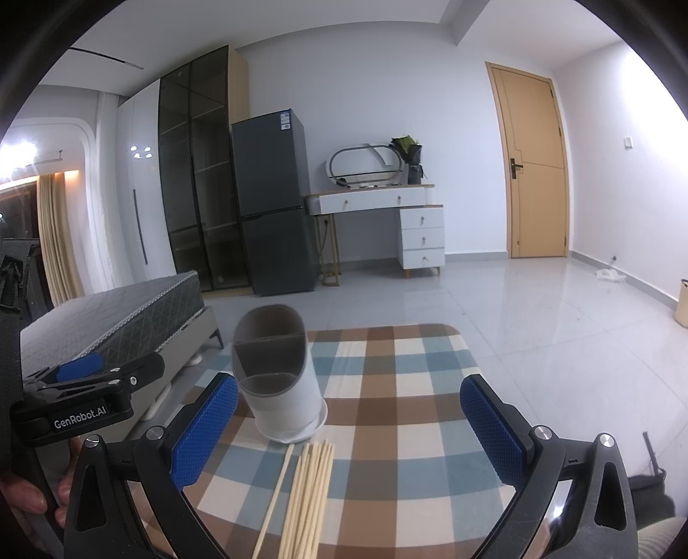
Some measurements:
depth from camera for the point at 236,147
Approximately 1.61 metres.

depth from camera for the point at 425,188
Approximately 1.79 metres.

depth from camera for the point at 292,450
Approximately 0.33 metres.

